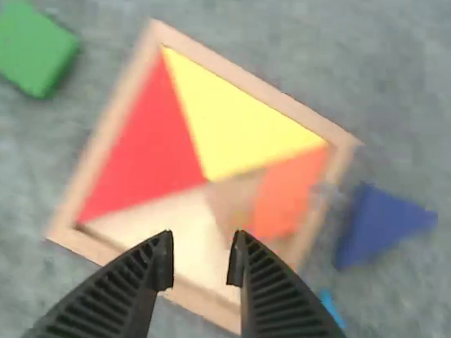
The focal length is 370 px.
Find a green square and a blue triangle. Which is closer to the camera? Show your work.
Green square: at (27, 46), depth ≈ 18.9 cm
Blue triangle: at (377, 221), depth ≈ 21.1 cm
Comparison: 18.9 < 21.1
Closer: green square
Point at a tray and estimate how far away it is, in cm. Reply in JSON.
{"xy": [106, 137], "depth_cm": 19.4}
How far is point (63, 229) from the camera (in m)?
0.190
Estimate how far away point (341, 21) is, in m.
0.214
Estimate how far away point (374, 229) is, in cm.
21.1
